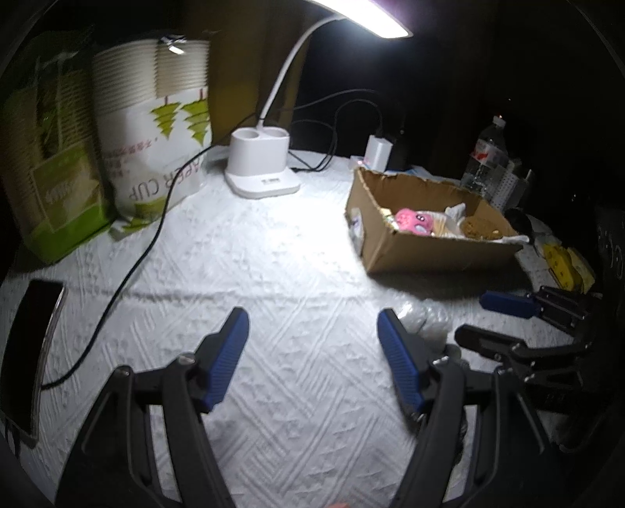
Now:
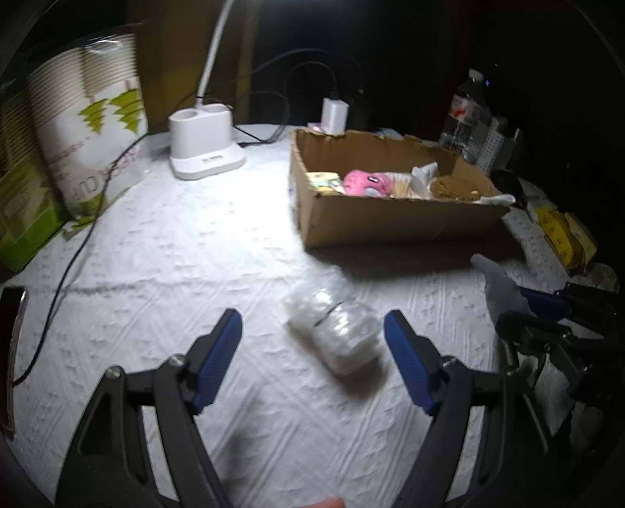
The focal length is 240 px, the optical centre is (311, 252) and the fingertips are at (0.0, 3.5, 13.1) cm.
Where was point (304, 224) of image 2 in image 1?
[369, 253]
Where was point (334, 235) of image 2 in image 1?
[395, 263]
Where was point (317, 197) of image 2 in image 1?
[393, 233]
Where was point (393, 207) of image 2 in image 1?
[441, 244]
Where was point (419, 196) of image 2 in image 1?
[453, 234]
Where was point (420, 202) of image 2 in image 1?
[461, 241]
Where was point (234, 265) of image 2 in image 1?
[311, 284]
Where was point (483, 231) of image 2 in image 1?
[500, 265]
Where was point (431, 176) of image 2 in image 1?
[460, 216]
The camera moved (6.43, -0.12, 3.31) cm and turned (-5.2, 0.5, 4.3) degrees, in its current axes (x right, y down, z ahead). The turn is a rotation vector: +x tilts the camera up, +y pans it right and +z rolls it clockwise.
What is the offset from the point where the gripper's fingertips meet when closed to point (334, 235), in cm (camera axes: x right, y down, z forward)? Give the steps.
Match in image 1: (395, 263)
Lens distortion: small
Without the rotation = (395, 263) rotated by (5.2, -0.5, -4.3) degrees = (393, 235)
Disparity in x = 393 − 334 = 59 px
Pixels from centre = 393 − 311 = 82 px
Depth = (focal length × move right − pixels from centre × move ahead) / disparity = (240 × 6.43 − 82 × 3.31) / 59 = (1543.2 − 271.42) / 59 = 1271.78 / 59 = 21.6 cm
Right of the camera = (x − centre x) × depth / focal length = (334 − 311) × 21.6 / 240 = 2.1 cm
Down from the camera = (y − centre y) × depth / focal length = (235 − 252) × 21.6 / 240 = -1.5 cm
From the fingertips = (right, down, depth) − fingertips = (2.1, -1.5, 21.6) − (0.0, 3.5, 13.1) = (2.1, -5.0, 8.5) cm
Would closing now pinch that exact spot? no
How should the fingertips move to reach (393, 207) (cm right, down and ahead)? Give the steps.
Match in image 1: (441, 244)
Lens distortion: too large to triangulate
Depth by eye ≈ 18.4 cm
Right of the camera ≈ 6.7 cm
Down from the camera ≈ -3.6 cm
From the fingertips = (right, down, depth) − fingertips = (6.7, -3.6, 18.4) − (0.0, 3.5, 13.1) = (6.7, -7.1, 5.3) cm
Would closing now pinch that exact spot? no
